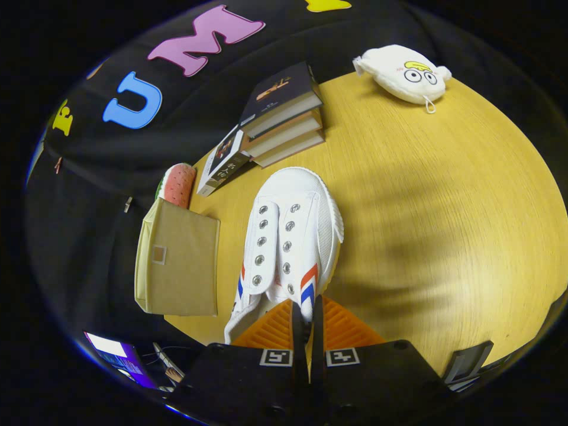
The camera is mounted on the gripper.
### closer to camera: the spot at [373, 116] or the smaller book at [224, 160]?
The spot at [373, 116]

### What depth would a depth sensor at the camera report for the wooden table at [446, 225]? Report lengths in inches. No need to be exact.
7 inches

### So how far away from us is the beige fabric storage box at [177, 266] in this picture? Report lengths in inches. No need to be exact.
14 inches

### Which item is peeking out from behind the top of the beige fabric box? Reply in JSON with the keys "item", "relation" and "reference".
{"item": "pink and green watermelon-like object", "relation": "next to", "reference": "beige fabric box"}

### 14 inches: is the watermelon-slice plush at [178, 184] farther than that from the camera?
Yes

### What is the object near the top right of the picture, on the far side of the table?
It is a white plush pouch-like item with a cartoon face that has big round eyes and a yellow patch.

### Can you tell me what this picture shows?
A fisheye view from above a black gripper with orange fingers shows a wooden table holding a white lace-less shoe, some books, a beige fabric box and a white cartoon-faced plush item, with colorful letters on a dark cloth behind.

